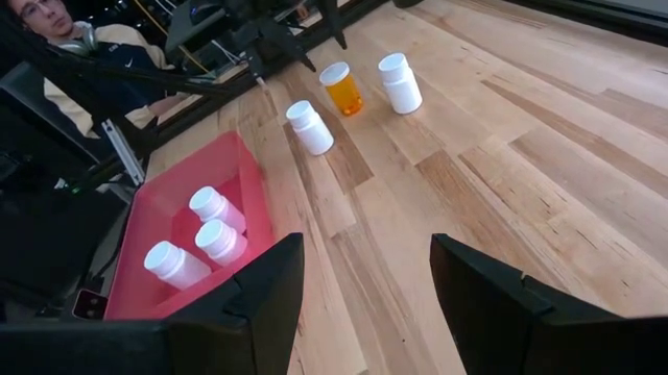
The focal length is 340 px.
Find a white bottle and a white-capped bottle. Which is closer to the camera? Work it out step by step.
White bottle: at (400, 82), depth ≈ 42.5 cm
White-capped bottle: at (221, 241), depth ≈ 35.7 cm
Compare the depths: 35.7 < 42.5
Closer: white-capped bottle
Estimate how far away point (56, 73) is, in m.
0.623
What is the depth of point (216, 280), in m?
0.345
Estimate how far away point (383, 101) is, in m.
0.501
